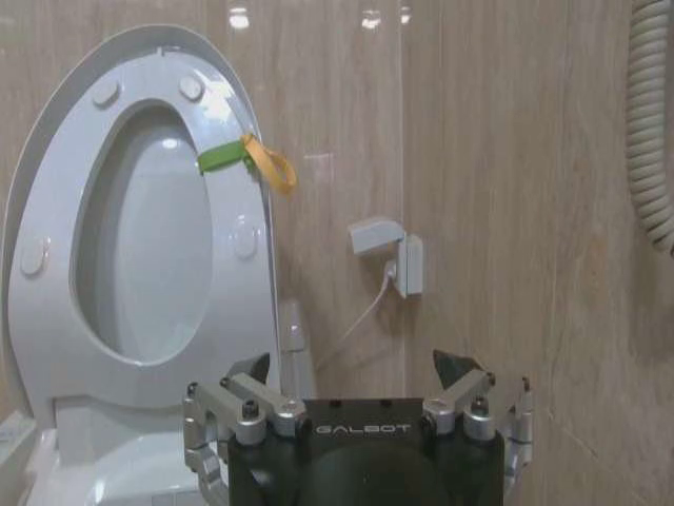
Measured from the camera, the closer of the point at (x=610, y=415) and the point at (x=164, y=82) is the point at (x=610, y=415).
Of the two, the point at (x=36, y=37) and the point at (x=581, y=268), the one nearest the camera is the point at (x=581, y=268).
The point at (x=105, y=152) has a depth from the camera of 533 millimetres.
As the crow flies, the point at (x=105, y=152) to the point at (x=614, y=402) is 690 millimetres.
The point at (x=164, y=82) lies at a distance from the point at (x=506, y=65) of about 512 millimetres.
